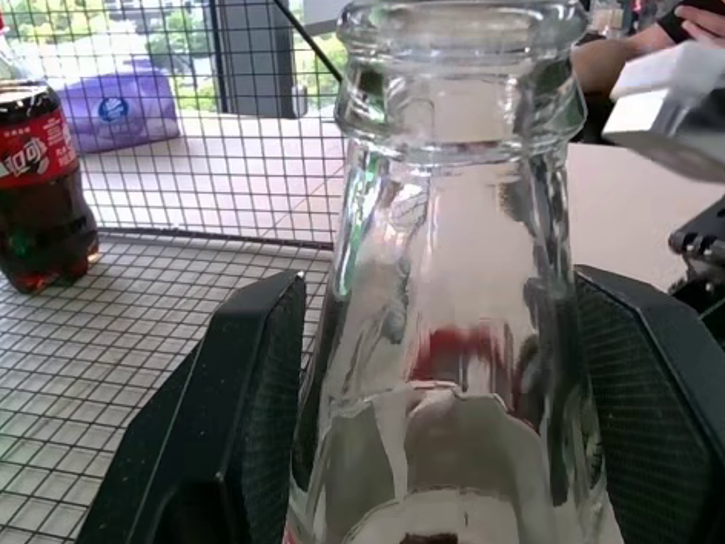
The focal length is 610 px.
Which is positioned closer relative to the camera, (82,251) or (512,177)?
(512,177)

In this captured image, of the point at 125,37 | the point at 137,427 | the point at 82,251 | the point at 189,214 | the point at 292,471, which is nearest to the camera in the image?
the point at 137,427

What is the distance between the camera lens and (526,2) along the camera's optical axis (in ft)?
0.243

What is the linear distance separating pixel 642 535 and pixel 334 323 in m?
0.047

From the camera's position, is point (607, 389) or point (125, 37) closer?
point (607, 389)

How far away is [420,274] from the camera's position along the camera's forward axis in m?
0.082

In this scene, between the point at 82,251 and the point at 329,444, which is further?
the point at 82,251

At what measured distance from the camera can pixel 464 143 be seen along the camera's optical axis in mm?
78

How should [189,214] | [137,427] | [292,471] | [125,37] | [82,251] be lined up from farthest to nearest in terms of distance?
[125,37] > [189,214] > [82,251] > [292,471] > [137,427]

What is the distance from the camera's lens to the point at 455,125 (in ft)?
0.252

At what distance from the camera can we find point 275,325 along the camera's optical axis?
0.278 feet

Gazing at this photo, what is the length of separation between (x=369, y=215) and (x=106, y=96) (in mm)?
532

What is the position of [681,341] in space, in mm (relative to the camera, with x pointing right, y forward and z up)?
(37, 70, -8)

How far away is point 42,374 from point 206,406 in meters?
0.260

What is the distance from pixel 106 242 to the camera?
403 millimetres

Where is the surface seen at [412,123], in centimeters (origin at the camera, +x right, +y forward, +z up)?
(0.6, 7.8, 1.9)

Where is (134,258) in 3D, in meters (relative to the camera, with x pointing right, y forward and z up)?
(-0.142, 0.385, 0.008)

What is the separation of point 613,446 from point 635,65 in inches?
5.10

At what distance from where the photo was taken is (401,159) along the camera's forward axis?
0.080 metres

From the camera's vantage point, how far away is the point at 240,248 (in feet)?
1.280

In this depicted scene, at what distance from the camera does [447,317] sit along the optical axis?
8.2 cm

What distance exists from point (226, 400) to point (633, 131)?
139mm

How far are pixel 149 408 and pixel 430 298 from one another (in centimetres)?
3.7
